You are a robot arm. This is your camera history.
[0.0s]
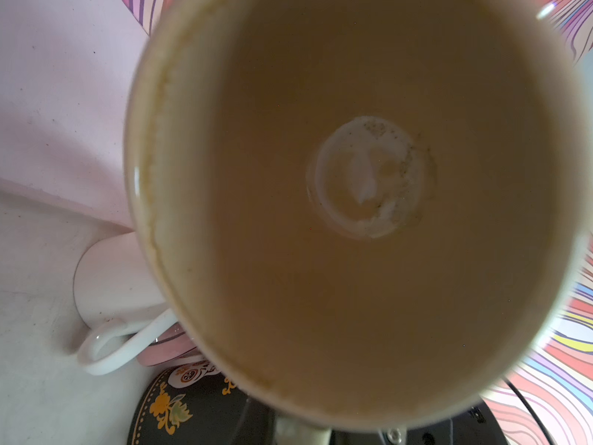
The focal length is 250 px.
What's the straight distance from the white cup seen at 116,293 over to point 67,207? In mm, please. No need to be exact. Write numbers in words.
seventy-five millimetres
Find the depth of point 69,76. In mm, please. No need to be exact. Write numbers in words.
two hundred twenty-four millimetres
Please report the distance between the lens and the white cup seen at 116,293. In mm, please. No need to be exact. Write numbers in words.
one hundred ninety-five millimetres
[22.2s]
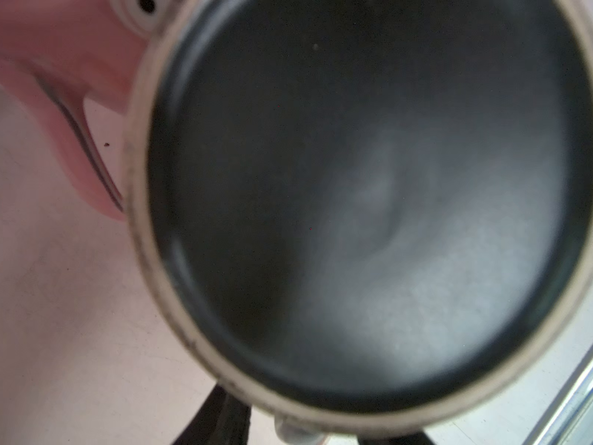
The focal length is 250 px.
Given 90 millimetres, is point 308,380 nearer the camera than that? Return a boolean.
true
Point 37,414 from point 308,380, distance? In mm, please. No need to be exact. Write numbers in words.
two hundred twenty millimetres
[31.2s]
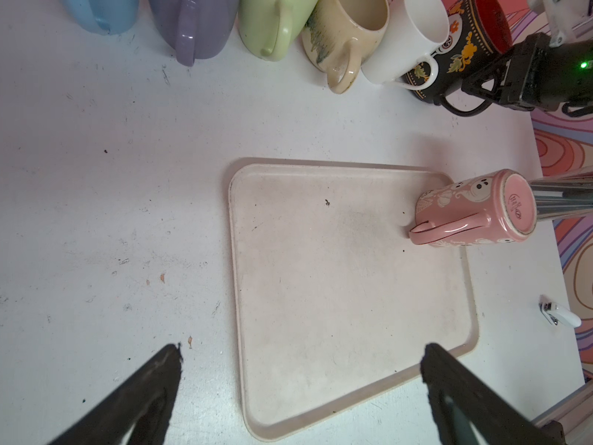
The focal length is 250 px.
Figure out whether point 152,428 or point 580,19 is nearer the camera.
point 152,428
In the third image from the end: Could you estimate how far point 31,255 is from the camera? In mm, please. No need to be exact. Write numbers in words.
one hundred seventy millimetres
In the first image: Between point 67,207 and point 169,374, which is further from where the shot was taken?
point 169,374
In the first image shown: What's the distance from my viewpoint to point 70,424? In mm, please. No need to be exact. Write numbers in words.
one hundred seventy-three millimetres
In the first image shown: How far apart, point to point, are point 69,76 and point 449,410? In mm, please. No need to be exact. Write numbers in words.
three hundred thirty-two millimetres
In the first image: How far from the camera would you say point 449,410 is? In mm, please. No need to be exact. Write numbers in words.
fifty-four millimetres
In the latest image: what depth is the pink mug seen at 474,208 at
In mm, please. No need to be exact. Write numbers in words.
three hundred four millimetres
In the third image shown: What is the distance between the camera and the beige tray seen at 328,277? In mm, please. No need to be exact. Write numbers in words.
three hundred ten millimetres
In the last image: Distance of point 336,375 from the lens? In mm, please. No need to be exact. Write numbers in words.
two hundred ninety-seven millimetres
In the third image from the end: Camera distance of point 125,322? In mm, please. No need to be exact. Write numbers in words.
one hundred ninety-six millimetres
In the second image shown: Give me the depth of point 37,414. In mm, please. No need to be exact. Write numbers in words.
one hundred sixty-six millimetres
